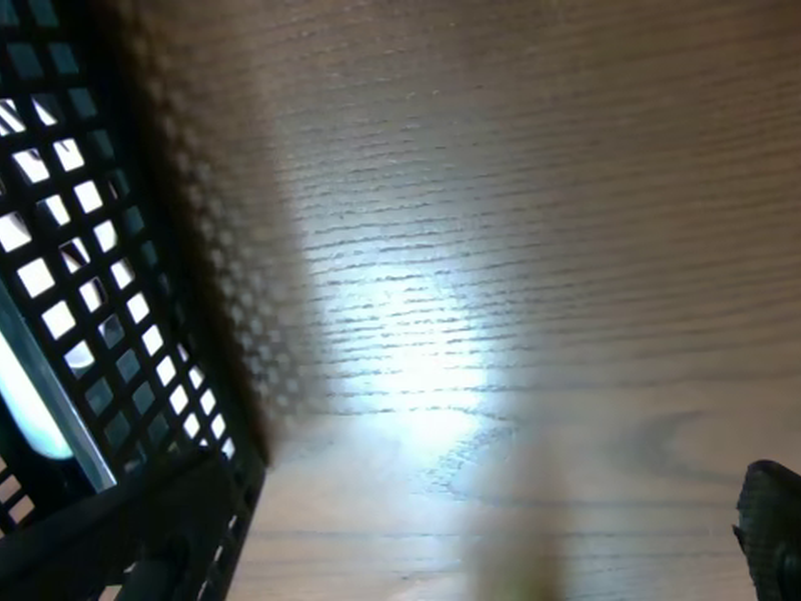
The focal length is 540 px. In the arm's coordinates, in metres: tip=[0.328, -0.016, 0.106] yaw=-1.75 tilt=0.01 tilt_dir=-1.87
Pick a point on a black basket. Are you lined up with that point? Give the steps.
Black basket: at (64, 241)
Where the gripper would land: (479, 258)
Offset right in the image ≈ -0.115 m
Offset up in the image ≈ 0.023 m
Image right, in the arm's axes = (cos(yaw), sin(yaw)) = (cos(-1.75), sin(-1.75)) = (-0.178, -0.984)
Image up, in the arm's axes = (-sin(yaw), cos(yaw)) = (0.984, -0.178)
Move = offset right × image right + offset up × image up = -0.115 × (-0.178, -0.984) + 0.023 × (0.984, -0.178) = (0.043, 0.109) m
New position = tip + move = (0.328, -0.016) + (0.043, 0.109) = (0.371, 0.093) m
Length of the move = √(0.043² + 0.109²) = 0.117 m
Lined up (within 0.02 m)? 0.117 ≥ 0.02, so no
